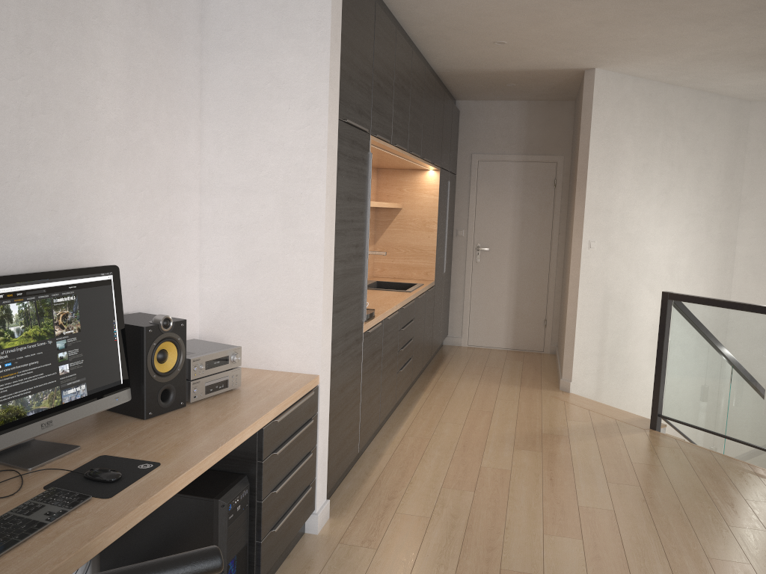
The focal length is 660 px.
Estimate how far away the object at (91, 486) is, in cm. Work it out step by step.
Edges: (44, 487), (159, 463)
Real span ~ 32.2 cm
Apparent span = sqrt((159 - 44)**2 + (487 - 463)**2) = 117 px
Distance = focal length * real span / apparent span = 660 * 32.2 / 117 = 181.6 cm
